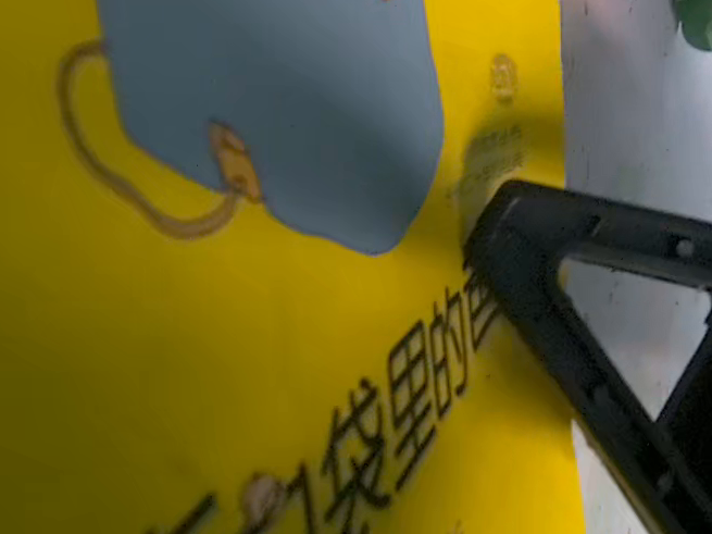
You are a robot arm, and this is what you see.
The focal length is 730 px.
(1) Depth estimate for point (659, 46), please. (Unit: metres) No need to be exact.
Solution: Around 0.25 m
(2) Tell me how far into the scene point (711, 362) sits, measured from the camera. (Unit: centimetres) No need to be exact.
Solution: Around 13 cm
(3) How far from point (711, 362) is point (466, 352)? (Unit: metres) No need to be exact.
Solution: Around 0.05 m
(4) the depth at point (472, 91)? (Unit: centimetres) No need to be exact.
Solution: Around 13 cm
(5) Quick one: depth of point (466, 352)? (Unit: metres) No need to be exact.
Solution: Around 0.14 m
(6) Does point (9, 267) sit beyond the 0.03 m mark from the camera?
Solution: Yes
